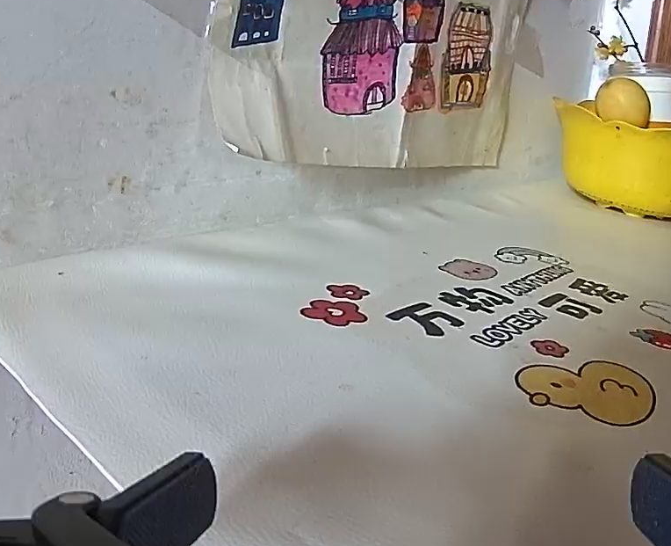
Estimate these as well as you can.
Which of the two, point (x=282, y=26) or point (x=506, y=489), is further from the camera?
Point (x=282, y=26)
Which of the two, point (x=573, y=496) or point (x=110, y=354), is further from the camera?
Point (x=110, y=354)
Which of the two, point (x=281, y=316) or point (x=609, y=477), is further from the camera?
Point (x=281, y=316)
